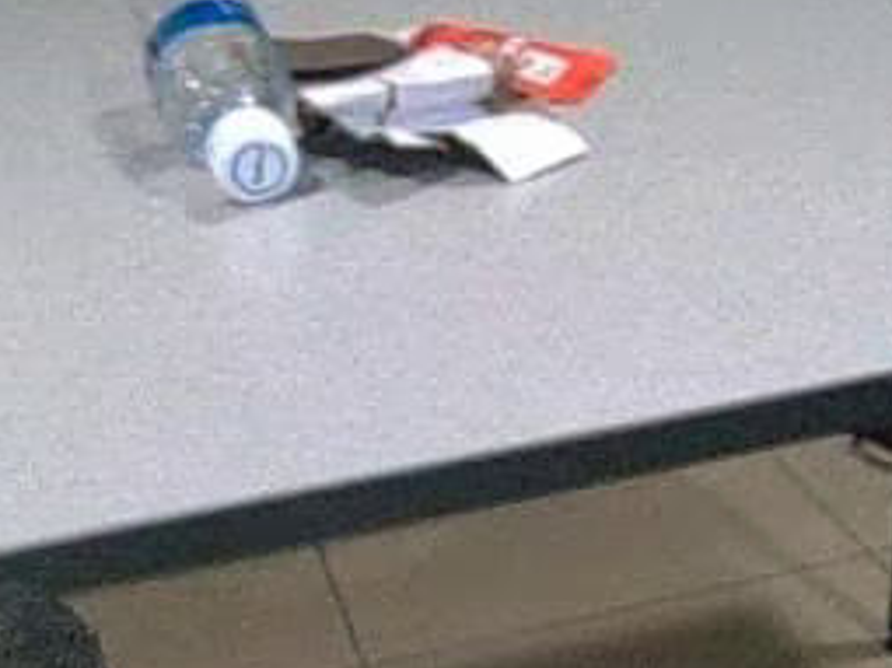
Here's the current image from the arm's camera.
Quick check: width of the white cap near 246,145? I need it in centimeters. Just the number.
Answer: 3.2
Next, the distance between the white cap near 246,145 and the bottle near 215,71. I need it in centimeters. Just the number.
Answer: 5.2
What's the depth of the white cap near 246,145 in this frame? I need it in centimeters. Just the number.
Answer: 49.6
